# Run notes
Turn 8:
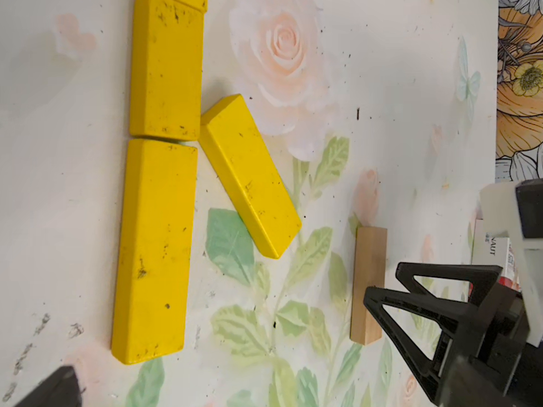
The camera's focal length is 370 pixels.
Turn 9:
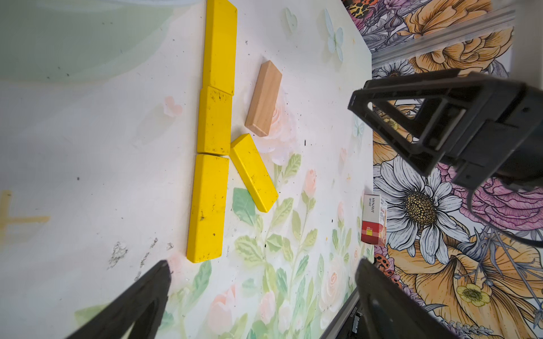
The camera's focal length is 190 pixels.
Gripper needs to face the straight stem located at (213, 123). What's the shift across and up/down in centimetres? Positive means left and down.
4.9, -4.0
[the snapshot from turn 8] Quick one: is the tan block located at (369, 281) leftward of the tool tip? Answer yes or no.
no
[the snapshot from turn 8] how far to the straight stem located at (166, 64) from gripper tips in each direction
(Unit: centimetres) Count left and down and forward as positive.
4.5, -5.5, 10.6
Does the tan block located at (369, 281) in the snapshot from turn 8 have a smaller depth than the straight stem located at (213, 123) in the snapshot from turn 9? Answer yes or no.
no
